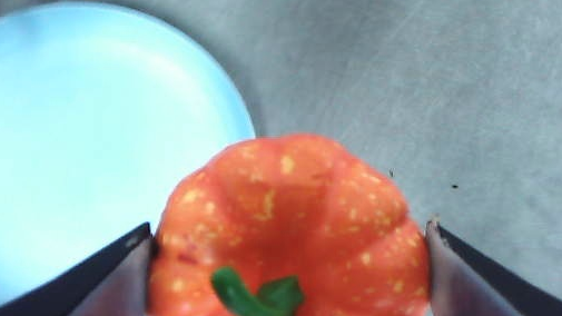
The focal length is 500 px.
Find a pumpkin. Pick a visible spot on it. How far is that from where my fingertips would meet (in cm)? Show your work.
Where the fingertips would meet: at (289, 236), depth ≈ 13.4 cm
Pumpkin: at (287, 258), depth ≈ 12.1 cm
Ahead = object depth - fingertip depth = 12.1 - 13.4 = -1.3 cm
Right of the fingertips ≈ 0.0 cm
Down from the fingertips ≈ 0.3 cm
Straight-line distance = √(ahead² + right² + down²) = √((-1.3)² + 0.0² + 0.3²) = 1.3 cm
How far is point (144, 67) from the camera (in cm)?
32.0
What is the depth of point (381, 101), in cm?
37.0
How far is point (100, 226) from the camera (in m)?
0.32
